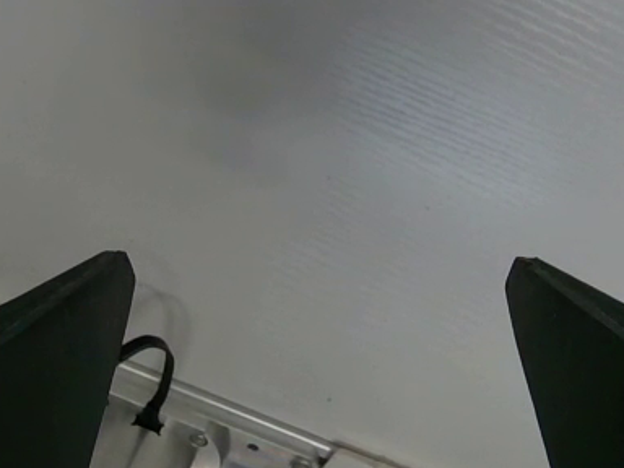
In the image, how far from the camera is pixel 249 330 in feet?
1.098

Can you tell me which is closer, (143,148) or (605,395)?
(605,395)

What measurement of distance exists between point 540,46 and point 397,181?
0.078 m

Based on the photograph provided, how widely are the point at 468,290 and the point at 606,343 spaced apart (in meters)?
0.200

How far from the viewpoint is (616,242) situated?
0.269 metres

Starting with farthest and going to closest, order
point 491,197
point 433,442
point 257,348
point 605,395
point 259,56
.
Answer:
point 433,442, point 257,348, point 491,197, point 259,56, point 605,395

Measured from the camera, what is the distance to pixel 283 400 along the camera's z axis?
0.363 metres

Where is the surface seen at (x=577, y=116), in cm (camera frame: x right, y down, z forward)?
(10.1, -4.5, 23.8)

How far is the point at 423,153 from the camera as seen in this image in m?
0.258

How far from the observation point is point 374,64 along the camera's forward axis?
238 mm

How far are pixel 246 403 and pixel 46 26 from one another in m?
0.226

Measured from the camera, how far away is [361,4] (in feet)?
0.740

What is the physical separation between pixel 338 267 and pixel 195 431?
0.140 m

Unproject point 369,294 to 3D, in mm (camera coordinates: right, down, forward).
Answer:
(28, 29, 308)

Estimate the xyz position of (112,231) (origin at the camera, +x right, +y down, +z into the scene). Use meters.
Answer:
(-0.096, -0.001, 0.310)

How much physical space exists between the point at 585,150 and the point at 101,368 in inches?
7.74

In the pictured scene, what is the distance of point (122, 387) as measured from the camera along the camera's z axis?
0.366 meters

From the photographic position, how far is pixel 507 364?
0.320 metres

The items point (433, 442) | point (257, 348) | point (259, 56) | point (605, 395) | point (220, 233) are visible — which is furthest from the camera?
point (433, 442)

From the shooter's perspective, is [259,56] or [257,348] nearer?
[259,56]

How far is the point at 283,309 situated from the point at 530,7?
0.181 metres

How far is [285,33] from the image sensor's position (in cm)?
23.7

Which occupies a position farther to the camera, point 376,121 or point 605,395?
point 376,121
